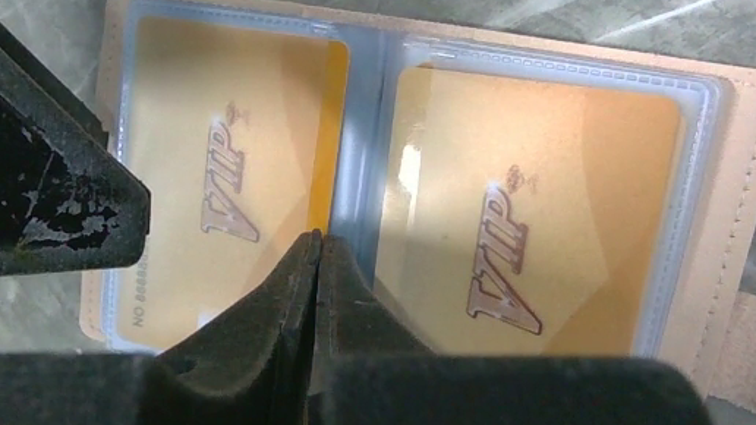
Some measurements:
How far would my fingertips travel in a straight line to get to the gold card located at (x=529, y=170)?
It measures 2.0 in.
